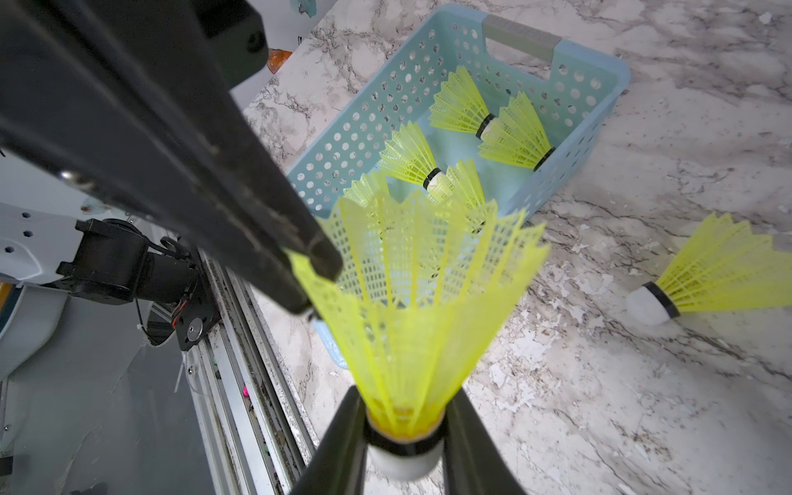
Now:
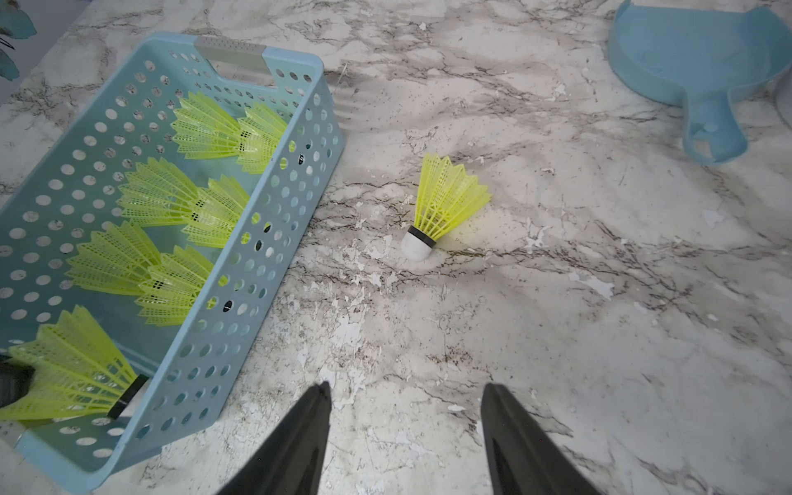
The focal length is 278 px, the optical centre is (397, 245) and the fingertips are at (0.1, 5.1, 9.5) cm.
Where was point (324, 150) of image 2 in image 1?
[574, 159]
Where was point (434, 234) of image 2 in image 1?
[681, 303]
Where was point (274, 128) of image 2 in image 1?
[528, 123]
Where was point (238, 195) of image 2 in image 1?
[474, 179]
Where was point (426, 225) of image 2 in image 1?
[673, 288]
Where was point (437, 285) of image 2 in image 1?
[654, 358]
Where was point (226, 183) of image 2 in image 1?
[467, 166]
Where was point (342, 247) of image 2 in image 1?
[550, 264]
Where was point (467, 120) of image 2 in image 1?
[788, 173]
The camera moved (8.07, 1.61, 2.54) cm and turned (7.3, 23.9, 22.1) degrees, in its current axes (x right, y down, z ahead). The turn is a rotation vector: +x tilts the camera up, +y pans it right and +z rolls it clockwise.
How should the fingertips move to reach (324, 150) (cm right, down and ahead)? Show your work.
Same point in image 1: (574, 159)
Lens distortion: small
Corrected for the turn = (574, 159) rotated by (-7.3, -23.9, -22.1) degrees = (408, 174)
Disparity in x = 408 − 324 = 84 px
Pixels from centre = 408 − 397 = 11 px
Depth = (focal length × move right − pixels from centre × move ahead) / disparity = (278 × 8.07 − 11 × 2.54) / 84 = (2243.46 − 27.94) / 84 = 2215.52 / 84 = 26.4 cm
Right of the camera ≈ -6.9 cm
Down from the camera ≈ -8.4 cm
From the fingertips = (right, down, depth) − fingertips = (-6.9, -8.4, 26.4) − (0.1, 5.1, 9.5) = (-7.0, -13.5, 16.9) cm
Between the fingers? no
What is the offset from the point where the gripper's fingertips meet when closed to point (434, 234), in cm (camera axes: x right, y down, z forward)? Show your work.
Same point in image 1: (681, 303)
Lens distortion: small
Corrected for the turn = (681, 303) rotated by (-7.3, -23.9, -22.1) degrees = (517, 254)
Disparity in x = 517 − 434 = 83 px
Pixels from centre = 517 − 397 = 120 px
Depth = (focal length × move right − pixels from centre × move ahead) / disparity = (278 × 8.07 − 120 × 2.54) / 83 = (2243.46 − 304.8) / 83 = 1938.66 / 83 = 23.4 cm
Right of the camera = (x − centre x) × depth / focal length = (434 − 397) × 23.4 / 278 = 3.1 cm
Down from the camera = (y − centre y) × depth / focal length = (234 − 245) × 23.4 / 278 = -0.9 cm
From the fingertips = (right, down, depth) − fingertips = (3.1, -0.9, 23.4) − (0.1, 5.1, 9.5) = (3.0, -6.0, 13.9) cm
Between the fingers? no
